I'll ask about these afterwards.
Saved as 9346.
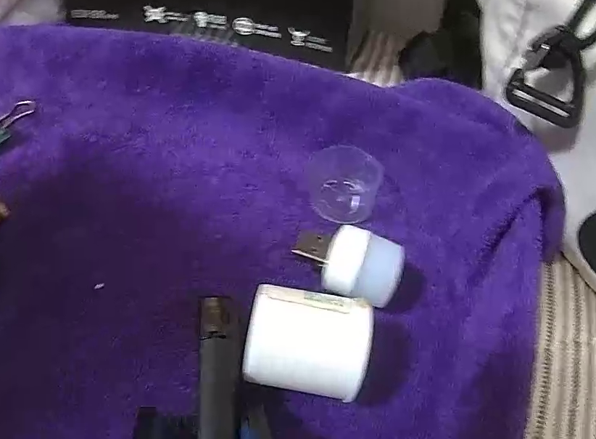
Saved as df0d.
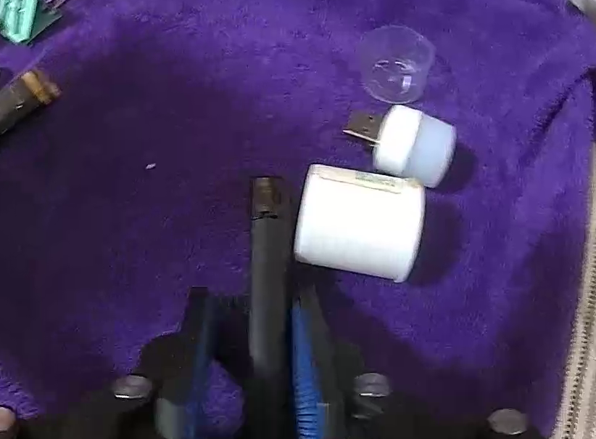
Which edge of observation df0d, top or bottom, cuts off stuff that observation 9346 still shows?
top

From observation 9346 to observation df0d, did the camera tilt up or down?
down

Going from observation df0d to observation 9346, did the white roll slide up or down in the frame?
down

